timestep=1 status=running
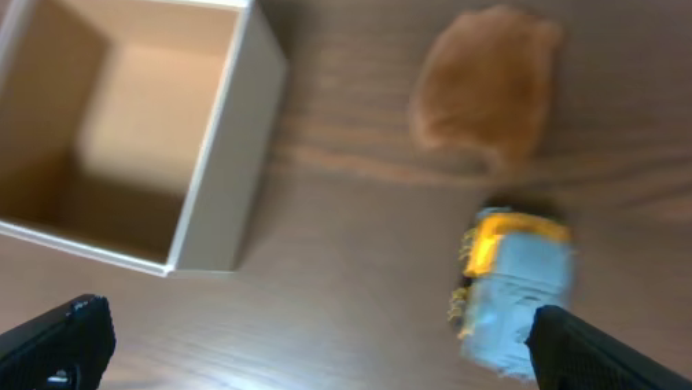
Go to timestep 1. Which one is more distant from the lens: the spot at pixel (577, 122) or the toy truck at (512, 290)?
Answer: The more distant is the spot at pixel (577, 122).
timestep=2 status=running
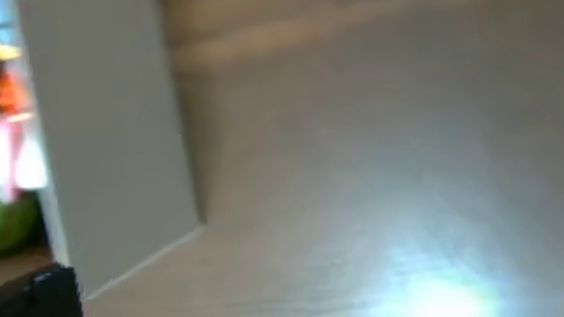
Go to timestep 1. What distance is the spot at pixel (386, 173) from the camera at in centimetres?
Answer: Close to 35.9 centimetres.
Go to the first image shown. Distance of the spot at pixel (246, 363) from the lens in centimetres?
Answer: About 34.3 centimetres.
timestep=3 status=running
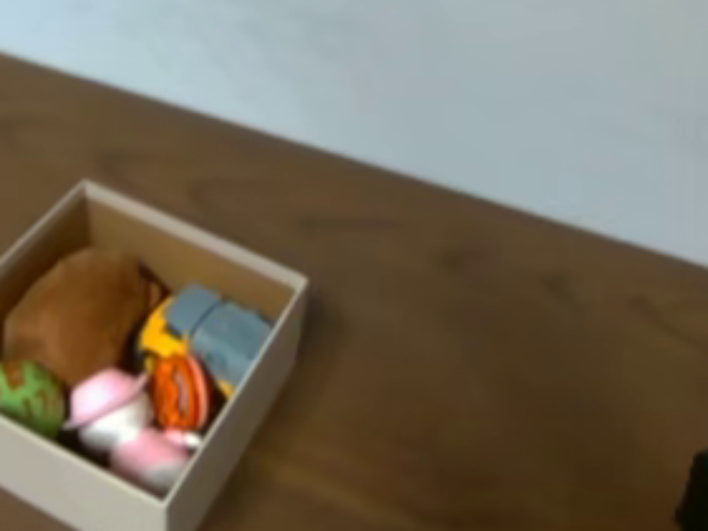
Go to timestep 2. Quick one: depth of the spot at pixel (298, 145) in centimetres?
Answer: Roughly 31.6 centimetres from the viewpoint.
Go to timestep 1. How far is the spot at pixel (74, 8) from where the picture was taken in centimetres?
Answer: It's roughly 34.7 centimetres from the lens.
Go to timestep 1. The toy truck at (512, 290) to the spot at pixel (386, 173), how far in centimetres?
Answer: Roughly 13.3 centimetres.
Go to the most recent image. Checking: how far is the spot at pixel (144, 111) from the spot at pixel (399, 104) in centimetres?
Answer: Around 26.2 centimetres.
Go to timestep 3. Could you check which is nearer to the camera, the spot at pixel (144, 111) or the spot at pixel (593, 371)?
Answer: The spot at pixel (593, 371).
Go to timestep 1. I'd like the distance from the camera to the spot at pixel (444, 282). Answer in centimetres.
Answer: Depth: 33.9 centimetres.
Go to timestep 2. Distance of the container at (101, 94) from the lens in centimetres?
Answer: 28.9 centimetres.
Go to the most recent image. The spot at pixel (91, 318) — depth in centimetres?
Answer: Roughly 53.8 centimetres.
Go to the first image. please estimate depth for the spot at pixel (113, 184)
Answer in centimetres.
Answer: Estimated at 38.3 centimetres.
